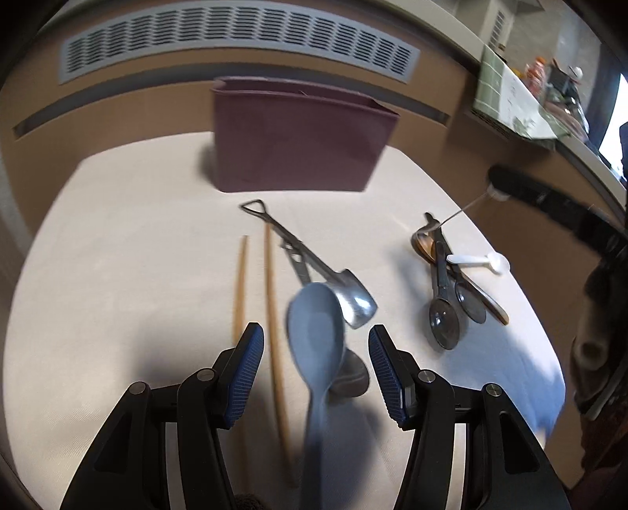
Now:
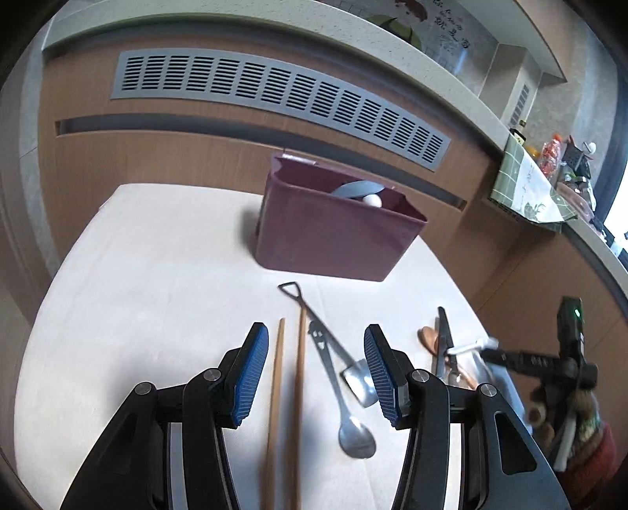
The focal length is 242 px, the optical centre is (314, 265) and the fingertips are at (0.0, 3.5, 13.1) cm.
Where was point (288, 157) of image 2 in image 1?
[235, 78]
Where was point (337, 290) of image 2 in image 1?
[308, 202]
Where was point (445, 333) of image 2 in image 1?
[441, 239]
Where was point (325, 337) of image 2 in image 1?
[299, 250]
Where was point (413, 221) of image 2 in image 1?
[381, 114]
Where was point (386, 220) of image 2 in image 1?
[351, 117]
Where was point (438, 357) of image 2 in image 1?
[437, 265]
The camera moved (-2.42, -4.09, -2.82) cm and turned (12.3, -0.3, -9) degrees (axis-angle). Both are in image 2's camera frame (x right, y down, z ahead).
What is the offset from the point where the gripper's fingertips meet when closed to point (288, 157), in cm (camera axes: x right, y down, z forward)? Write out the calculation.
In image 1: (235, 78)
Lens distortion: too large to triangulate
Depth by eye ≈ 25.6 cm
Right of the camera ≈ -3.0 cm
Down from the camera ≈ -12.3 cm
From the fingertips = (right, down, depth) - fingertips = (-3.0, -12.3, 25.6) - (0.0, 3.5, 13.1) = (-3.0, -15.8, 12.5) cm
Between the fingers? no
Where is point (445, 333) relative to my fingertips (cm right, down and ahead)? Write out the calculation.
In image 1: (441, 239)
Lens distortion: too large to triangulate
Depth by eye ≈ 27.4 cm
Right of the camera ≈ 17.2 cm
Down from the camera ≈ 8.9 cm
From the fingertips = (right, down, depth) - fingertips = (17.2, 8.9, 27.4) - (0.0, 3.5, 13.1) = (17.2, 5.4, 14.3) cm
Between the fingers? no
